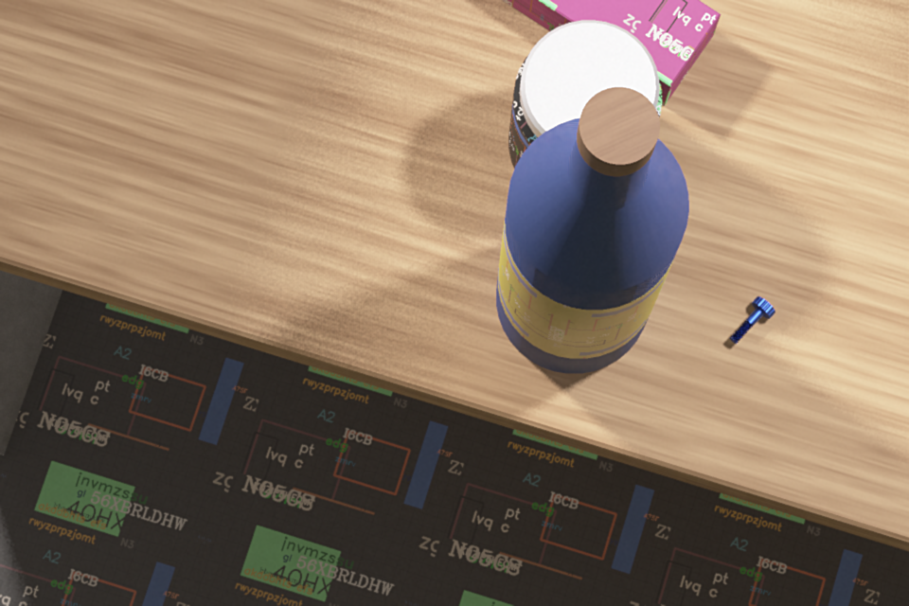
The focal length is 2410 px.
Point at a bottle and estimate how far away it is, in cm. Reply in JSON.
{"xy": [590, 234], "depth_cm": 96.4}
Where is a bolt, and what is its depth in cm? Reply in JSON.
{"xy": [754, 317], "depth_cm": 117.5}
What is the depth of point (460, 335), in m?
1.181
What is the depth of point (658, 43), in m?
1.177
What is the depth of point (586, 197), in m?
0.943
